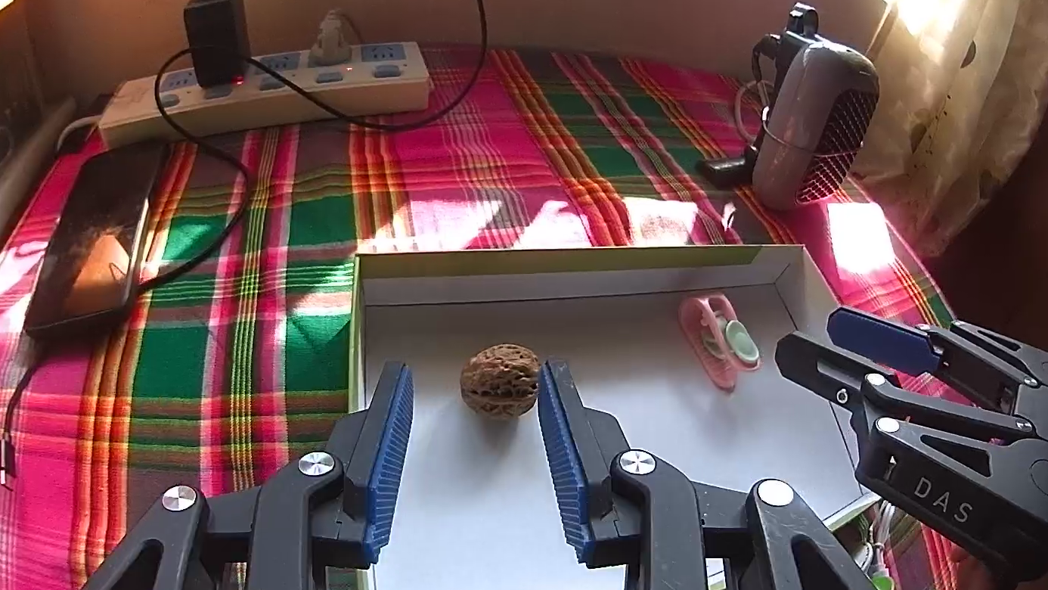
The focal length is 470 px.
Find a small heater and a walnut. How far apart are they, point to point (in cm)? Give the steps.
Small heater: pixel (798, 159), depth ≈ 25.5 cm
Walnut: pixel (500, 377), depth ≈ 16.1 cm
Offset across the image ≈ 23.7 cm
Depth offset = 25.5 - 16.1 = 9.4 cm
Straight-line distance = √(offset across the image² + depth offset²) = √(23.7² + 9.4²) = 25.5 cm
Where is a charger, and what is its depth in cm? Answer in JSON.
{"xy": [215, 16], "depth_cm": 25.0}
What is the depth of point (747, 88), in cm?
44.3
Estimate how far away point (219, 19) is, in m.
0.253
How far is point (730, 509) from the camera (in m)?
0.065
